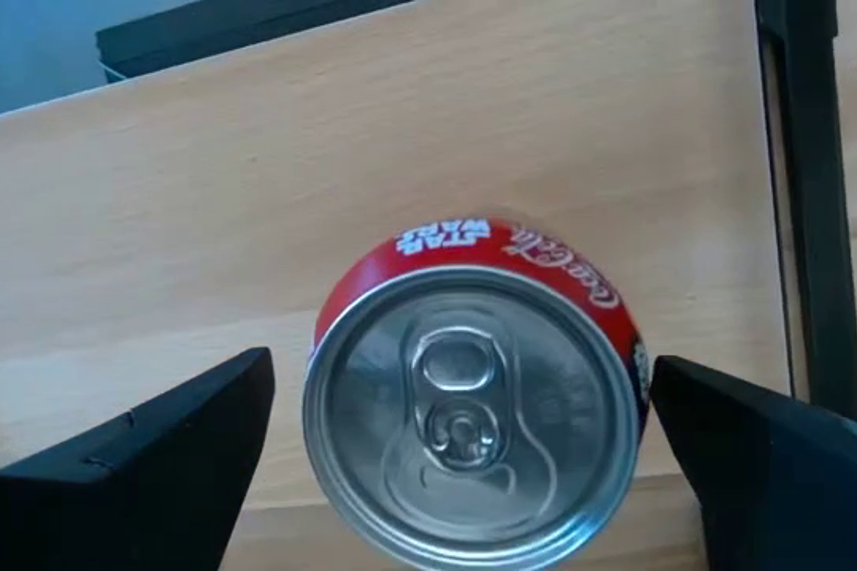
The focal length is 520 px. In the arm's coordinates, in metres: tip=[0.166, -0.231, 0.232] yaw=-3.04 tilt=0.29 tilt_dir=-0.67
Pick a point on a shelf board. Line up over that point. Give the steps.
Shelf board: pixel (229, 191)
Going straight down, the gripper lands at: (477, 372)
Error right in the image ≈ -0.112 m
Error up in the image ≈ 0.041 m
Image right, in the arm's axes = (cos(yaw), sin(yaw)) = (cos(-3.04), sin(-3.04)) = (-0.995, -0.101)
Image up, in the arm's axes = (-sin(yaw), cos(yaw)) = (0.101, -0.995)
Move = error right * image right + error up * image up = -0.112 * (-0.995, -0.101) + 0.041 * (0.101, -0.995) = (0.116, -0.029) m
Target = tip + move = (0.166, -0.231) + (0.116, -0.029) = (0.282, -0.260) m
Distance to move = sqrt(0.116^2 + (-0.029)^2) = 0.120 m
Lined up before the move (within 0.02 m)? 0.120 >= 0.02, so no
